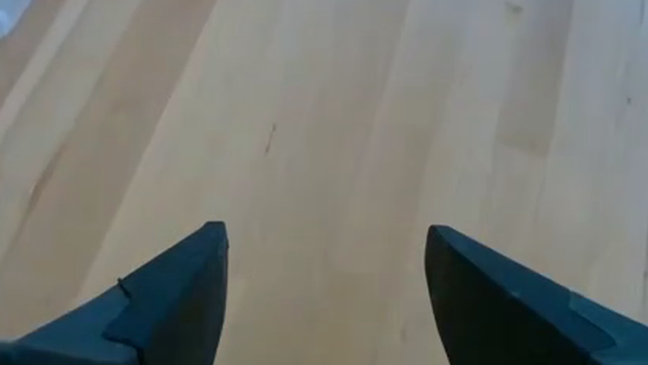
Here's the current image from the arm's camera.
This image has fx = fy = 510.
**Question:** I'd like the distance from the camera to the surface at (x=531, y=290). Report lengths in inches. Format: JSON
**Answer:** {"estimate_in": 3.0}

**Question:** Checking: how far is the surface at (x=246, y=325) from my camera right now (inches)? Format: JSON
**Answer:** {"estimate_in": 12.2}

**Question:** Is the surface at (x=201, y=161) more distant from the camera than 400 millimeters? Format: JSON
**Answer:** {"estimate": false}

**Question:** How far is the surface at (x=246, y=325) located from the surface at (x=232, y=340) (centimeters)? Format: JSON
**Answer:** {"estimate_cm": 1.2}

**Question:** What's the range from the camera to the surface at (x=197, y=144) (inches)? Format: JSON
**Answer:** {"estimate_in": 13.1}

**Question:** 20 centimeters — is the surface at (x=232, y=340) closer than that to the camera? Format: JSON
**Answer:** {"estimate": false}

